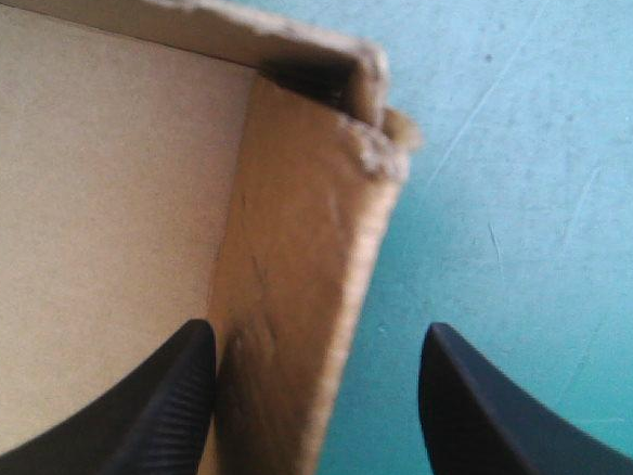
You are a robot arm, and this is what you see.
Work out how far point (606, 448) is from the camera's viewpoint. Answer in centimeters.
Roughly 8 cm.

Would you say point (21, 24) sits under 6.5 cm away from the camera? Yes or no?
No.

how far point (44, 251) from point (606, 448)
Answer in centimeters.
Roughly 16 cm.

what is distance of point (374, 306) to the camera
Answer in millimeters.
Roughly 176 mm.

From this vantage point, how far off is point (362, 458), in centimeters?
Roughly 19 cm.

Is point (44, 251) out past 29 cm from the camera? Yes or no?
No.

